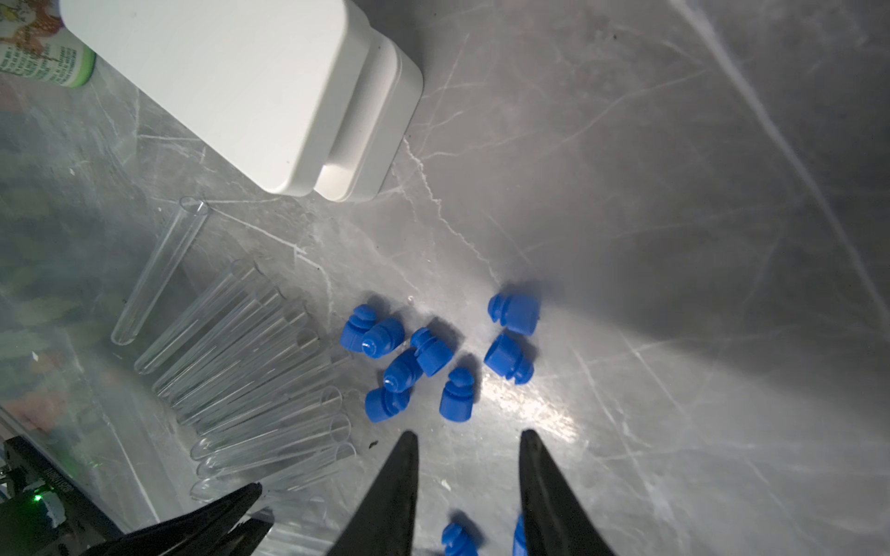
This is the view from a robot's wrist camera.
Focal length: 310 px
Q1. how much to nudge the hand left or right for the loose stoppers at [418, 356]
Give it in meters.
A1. 0.020 m left.

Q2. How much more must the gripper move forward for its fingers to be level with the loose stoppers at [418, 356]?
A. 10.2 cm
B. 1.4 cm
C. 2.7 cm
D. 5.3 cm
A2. D

